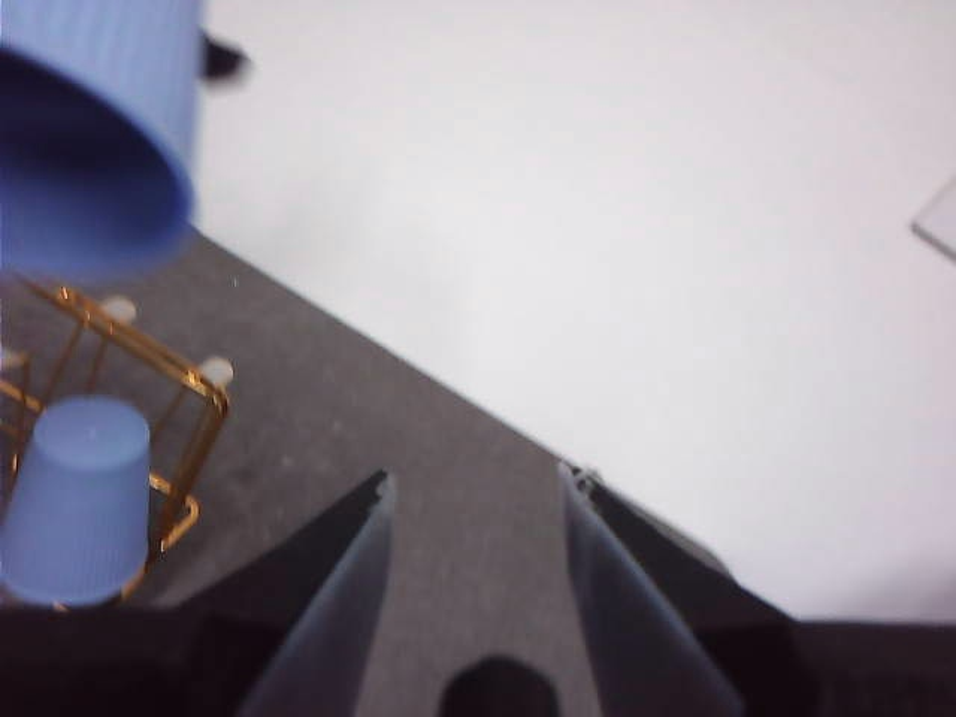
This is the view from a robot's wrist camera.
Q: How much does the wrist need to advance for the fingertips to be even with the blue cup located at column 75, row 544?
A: About 0.19 metres.
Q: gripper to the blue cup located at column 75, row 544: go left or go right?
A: Left.
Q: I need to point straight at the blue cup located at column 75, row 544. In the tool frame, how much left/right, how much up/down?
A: 0.23 metres left, 0.16 metres down.
